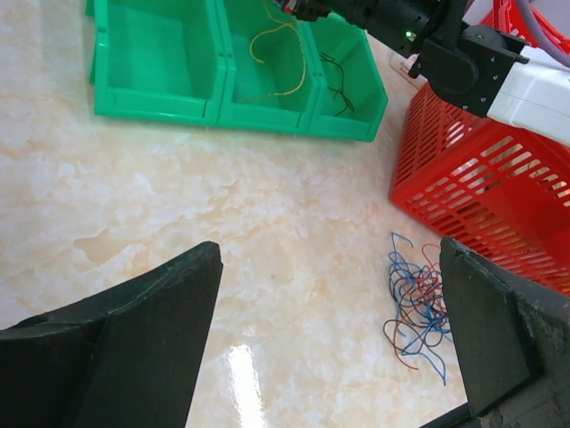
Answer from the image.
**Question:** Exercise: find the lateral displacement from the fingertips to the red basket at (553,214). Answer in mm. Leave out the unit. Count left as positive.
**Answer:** -281

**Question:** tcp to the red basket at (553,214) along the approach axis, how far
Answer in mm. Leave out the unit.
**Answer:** 220

